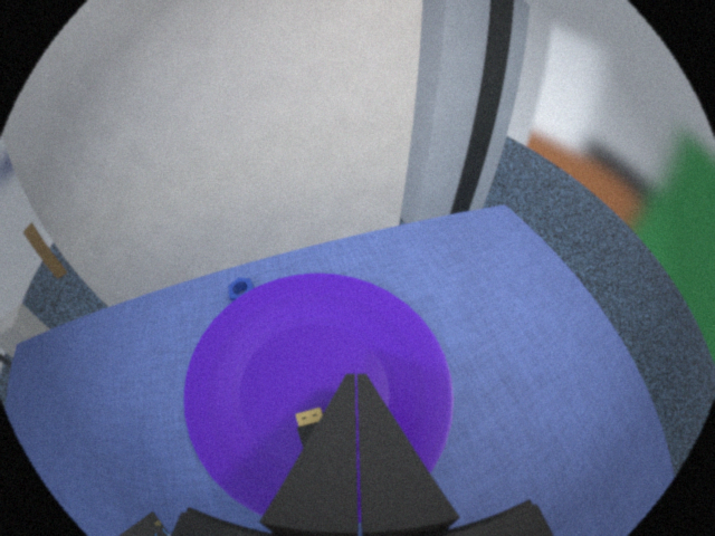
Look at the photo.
Operator question: how far should I jog the arm left/right and up/down to center on the nut?
(A) 0.118 metres to the right and 0.030 metres up
(B) 0.118 metres to the right and 0.030 metres down
(C) 0.118 metres to the left and 0.030 metres up
(D) 0.118 metres to the left and 0.030 metres down
C

Operator question: how far should I jog the arm left/right and up/down to center on the point at (279, 318)?
(A) 0.066 metres to the left and 0.012 metres up
(B) 0.066 metres to the right and 0.012 metres up
A

The nut — how far ahead of the fingertips along the approach axis?
(A) 0.178 metres
(B) 0.095 metres
B

What's the sideways correction so the jaws line up with the plate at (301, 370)?
(A) 0.043 metres to the left
(B) 0.043 metres to the right
A

Is it a move to the right to line the TCP up with the point at (374, 376)?
(A) No
(B) Yes
B

left or right of the gripper, the point at (546, 353)?
(A) left
(B) right
B

camera to the plate distance pls
(A) 0.171 metres
(B) 0.321 metres
(C) 0.602 metres
(D) 0.091 metres
A

